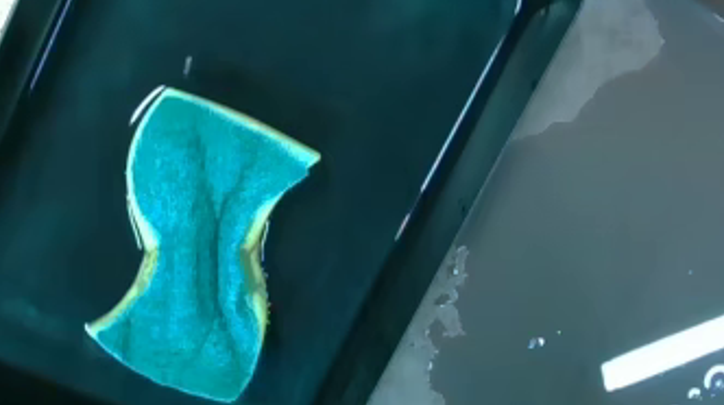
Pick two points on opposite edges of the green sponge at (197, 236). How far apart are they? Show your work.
Actual size ≈ 11.5 cm
Edge pixels: (154, 380), (235, 111)
Size in pixels = √((235 - 154)² + (380 - 111)²) = 281 px
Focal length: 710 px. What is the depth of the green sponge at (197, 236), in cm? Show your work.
Distance from the camera = focal length × actual size / size in pixels = 710 × 11.5 / 281 = 29.1 cm
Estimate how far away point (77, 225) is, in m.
0.30
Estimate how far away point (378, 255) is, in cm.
32.0
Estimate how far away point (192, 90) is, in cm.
29.5
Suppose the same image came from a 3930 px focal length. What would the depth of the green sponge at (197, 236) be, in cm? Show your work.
Distance from the camera = focal length × actual size / size in pixels = 3930 × 11.5 / 281 = 160.8 cm
